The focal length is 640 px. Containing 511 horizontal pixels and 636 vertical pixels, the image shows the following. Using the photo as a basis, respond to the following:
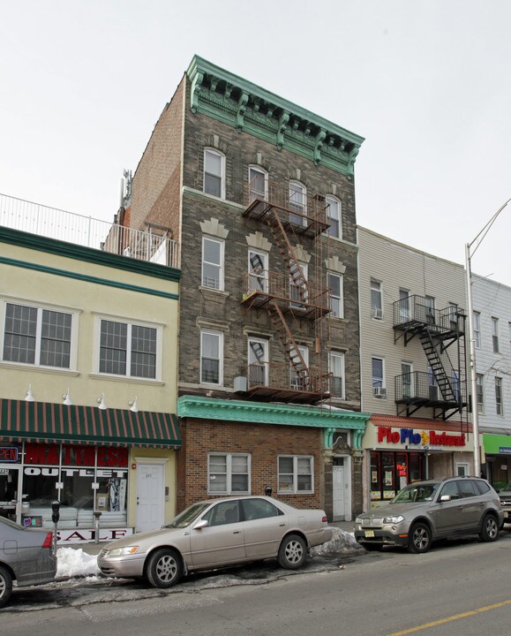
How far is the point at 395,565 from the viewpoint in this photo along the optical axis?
12.6 metres

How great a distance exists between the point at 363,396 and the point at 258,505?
1292cm

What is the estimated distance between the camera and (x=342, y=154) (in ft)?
86.8

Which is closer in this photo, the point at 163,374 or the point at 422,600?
the point at 422,600

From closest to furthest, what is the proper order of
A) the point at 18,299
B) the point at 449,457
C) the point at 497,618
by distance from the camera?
1. the point at 497,618
2. the point at 18,299
3. the point at 449,457

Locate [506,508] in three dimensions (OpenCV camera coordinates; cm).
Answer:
(745, 565, 1902)

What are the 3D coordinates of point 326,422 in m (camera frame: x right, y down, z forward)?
(2.53, 3.69, 22.59)

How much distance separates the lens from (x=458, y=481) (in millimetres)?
15781

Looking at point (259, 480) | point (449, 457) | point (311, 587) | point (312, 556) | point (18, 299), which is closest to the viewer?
point (311, 587)

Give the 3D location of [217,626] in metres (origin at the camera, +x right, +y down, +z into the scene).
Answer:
(-0.48, 3.88, 8.05)

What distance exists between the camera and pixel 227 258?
21828mm

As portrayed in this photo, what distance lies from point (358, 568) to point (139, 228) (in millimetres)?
18244

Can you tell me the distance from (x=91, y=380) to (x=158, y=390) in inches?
83.7

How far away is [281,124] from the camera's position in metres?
24.2

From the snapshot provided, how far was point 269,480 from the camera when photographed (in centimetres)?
2108

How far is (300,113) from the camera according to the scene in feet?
80.8

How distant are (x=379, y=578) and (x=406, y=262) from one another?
1877 cm

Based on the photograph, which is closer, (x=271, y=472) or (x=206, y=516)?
(x=206, y=516)

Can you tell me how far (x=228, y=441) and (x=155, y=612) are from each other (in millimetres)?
11257

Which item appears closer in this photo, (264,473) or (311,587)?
(311,587)

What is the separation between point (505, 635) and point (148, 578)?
18.8ft

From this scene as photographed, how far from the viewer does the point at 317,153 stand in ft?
83.5

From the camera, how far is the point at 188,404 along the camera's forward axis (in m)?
19.2
